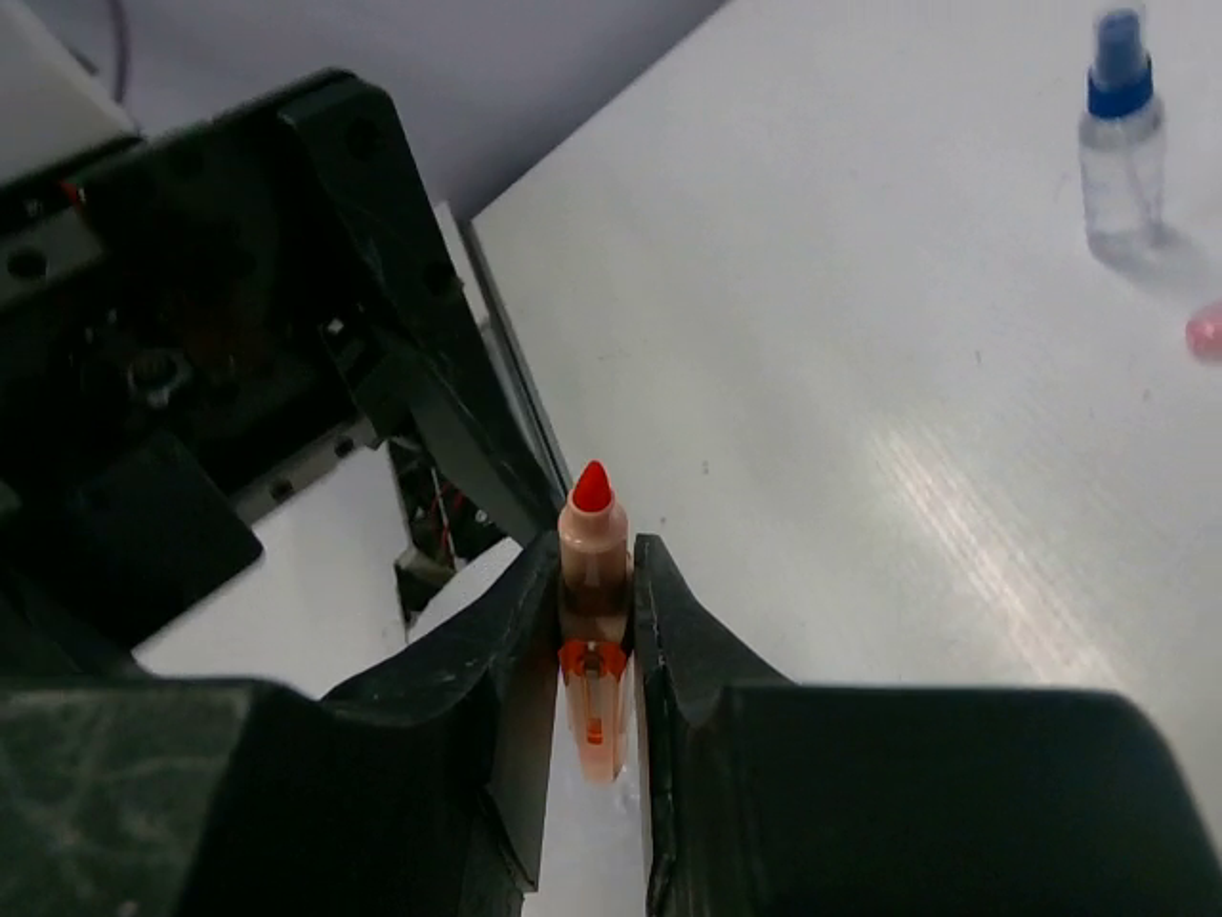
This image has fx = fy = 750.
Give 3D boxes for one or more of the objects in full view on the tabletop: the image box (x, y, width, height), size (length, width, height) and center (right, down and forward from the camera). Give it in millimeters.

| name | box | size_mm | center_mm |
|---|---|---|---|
| clear spray bottle | [1079, 8, 86, 254] | [30, 20, 121] | [224, -133, 320] |

